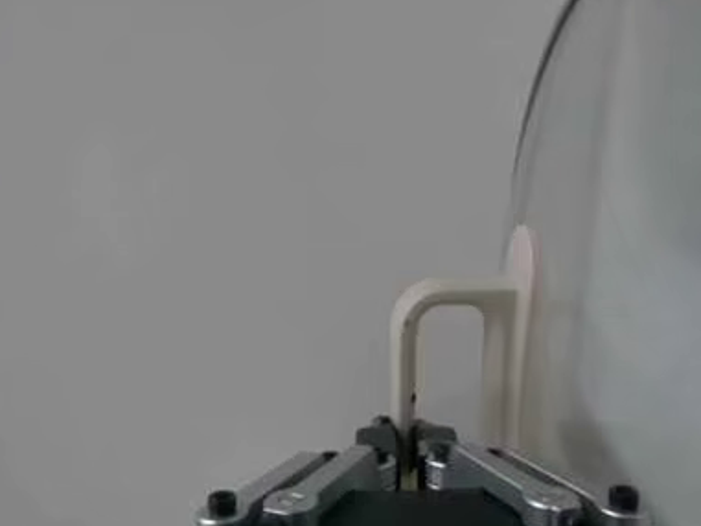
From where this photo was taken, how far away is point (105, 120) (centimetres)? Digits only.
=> 52.2
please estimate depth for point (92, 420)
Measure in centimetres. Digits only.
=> 55.1
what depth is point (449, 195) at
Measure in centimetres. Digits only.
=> 53.4
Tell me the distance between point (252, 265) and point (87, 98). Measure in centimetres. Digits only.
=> 19.6
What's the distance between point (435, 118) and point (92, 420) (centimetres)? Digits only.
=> 40.9
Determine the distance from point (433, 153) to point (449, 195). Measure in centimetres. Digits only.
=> 3.9
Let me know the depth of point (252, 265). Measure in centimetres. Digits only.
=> 53.8
